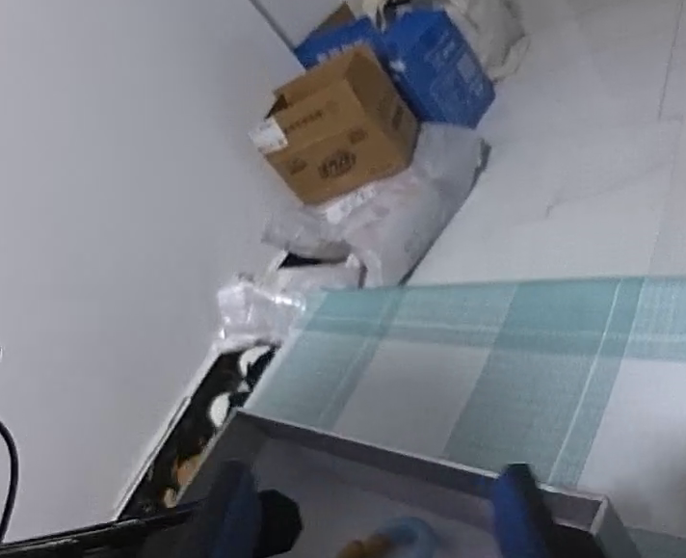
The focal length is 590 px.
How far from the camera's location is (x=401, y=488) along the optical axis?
22.7cm

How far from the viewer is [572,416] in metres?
0.23

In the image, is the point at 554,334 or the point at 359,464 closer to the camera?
the point at 359,464

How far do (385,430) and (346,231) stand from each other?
864 millimetres

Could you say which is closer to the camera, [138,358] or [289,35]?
[138,358]

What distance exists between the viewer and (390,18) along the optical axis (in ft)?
4.50

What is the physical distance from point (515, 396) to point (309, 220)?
1.01m

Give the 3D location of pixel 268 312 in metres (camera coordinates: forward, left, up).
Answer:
(1.148, 0.145, -0.065)

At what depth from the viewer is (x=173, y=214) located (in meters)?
1.16

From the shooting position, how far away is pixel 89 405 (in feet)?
3.37

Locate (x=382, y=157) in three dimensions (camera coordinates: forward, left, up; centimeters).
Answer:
(114.8, -7.7, 23.8)

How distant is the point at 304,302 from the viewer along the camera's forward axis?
1.13 meters

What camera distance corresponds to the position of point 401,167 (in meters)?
1.16

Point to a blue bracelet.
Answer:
[401, 525]

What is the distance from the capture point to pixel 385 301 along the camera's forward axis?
369 mm

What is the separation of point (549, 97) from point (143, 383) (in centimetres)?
109.0

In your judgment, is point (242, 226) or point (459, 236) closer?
point (459, 236)

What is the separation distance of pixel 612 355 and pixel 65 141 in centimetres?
103.3
